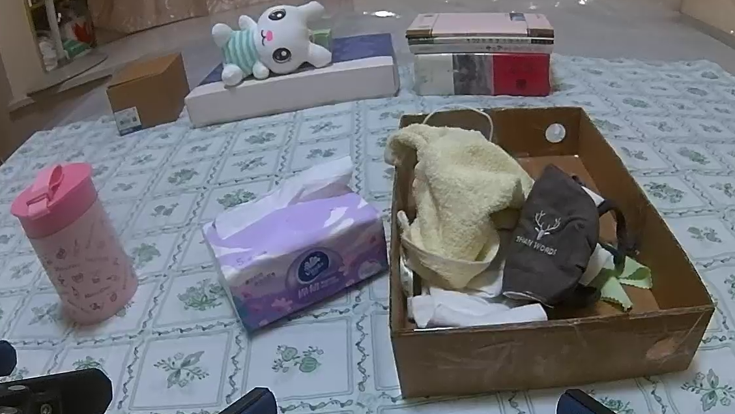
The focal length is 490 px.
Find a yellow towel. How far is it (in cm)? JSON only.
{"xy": [464, 199], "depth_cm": 35.5}
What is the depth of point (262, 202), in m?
0.40
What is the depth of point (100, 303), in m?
0.40
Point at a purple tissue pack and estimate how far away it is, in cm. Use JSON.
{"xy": [295, 261], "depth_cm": 36.9}
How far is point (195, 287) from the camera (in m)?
0.43
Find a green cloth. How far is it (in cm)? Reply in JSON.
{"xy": [638, 272], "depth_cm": 38.8}
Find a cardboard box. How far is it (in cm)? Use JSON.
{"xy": [556, 349], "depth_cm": 29.8}
